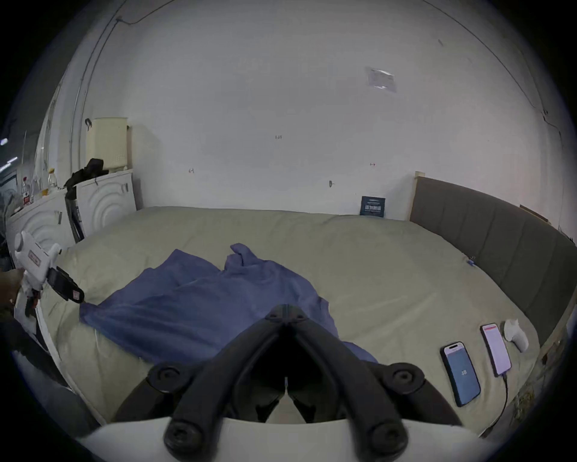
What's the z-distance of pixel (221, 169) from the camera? It's 41.0 inches away.
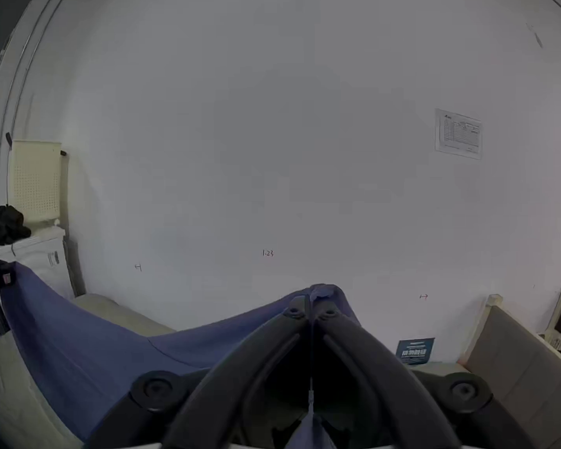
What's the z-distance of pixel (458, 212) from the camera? It's 24.9 inches away.
